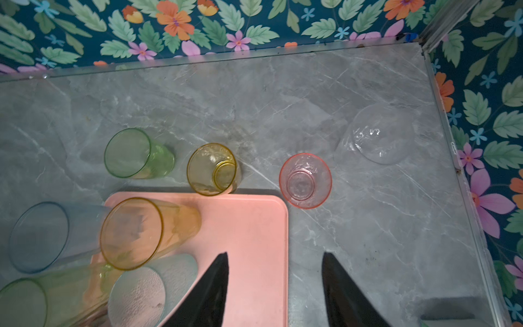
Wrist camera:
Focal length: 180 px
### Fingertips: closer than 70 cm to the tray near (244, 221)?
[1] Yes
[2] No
1

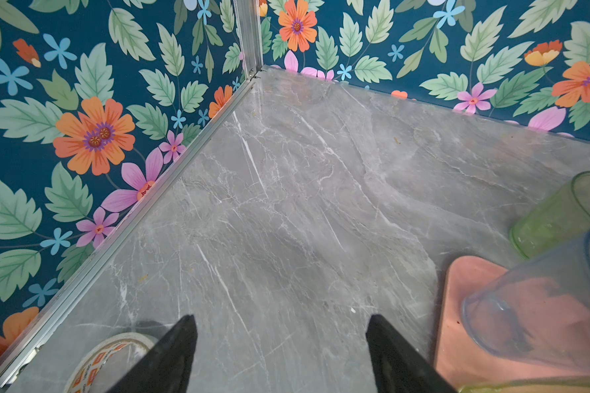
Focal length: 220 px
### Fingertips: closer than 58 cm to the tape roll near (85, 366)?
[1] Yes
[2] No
1

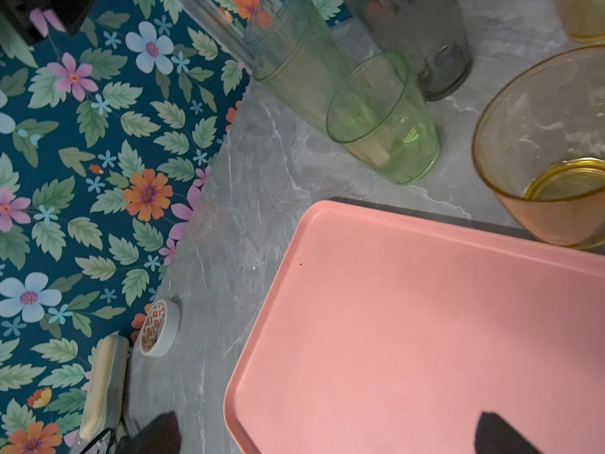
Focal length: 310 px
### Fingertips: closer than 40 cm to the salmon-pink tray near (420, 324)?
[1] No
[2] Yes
2

